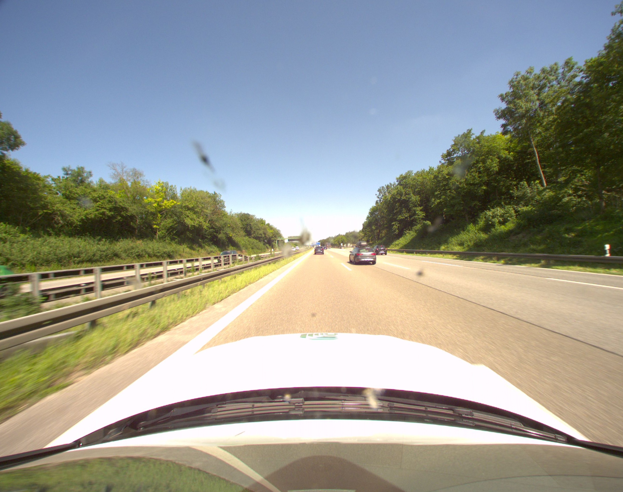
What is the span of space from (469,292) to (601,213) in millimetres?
20050

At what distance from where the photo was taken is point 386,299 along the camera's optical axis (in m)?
6.38

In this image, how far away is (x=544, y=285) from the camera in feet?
26.2

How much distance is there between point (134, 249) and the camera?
3340 cm

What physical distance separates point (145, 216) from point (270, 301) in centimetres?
4945

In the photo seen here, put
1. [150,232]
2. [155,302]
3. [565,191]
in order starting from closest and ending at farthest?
1. [155,302]
2. [565,191]
3. [150,232]

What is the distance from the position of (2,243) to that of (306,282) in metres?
30.8

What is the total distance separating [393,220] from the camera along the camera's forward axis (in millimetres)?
57059

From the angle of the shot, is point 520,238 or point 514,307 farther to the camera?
point 520,238

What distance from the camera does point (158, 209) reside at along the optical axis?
44526mm

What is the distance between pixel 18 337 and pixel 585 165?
29.8 m

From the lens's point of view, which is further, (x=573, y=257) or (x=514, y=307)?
(x=573, y=257)

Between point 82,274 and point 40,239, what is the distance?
30296 mm

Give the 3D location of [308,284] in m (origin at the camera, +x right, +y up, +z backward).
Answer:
(-0.27, -1.55, -9.20)

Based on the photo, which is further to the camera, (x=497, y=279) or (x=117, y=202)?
(x=117, y=202)

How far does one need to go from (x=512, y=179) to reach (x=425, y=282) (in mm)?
38386

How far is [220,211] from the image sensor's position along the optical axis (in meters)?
65.6

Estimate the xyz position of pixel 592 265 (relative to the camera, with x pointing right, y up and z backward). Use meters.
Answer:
(16.52, -1.21, -13.93)

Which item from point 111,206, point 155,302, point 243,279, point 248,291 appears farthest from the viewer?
point 111,206

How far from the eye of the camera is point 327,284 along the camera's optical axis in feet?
30.0

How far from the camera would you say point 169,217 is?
1887 inches

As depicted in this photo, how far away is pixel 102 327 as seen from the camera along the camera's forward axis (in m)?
3.69

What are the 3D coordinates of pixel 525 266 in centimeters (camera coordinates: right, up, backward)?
(1291, -134, -1439)
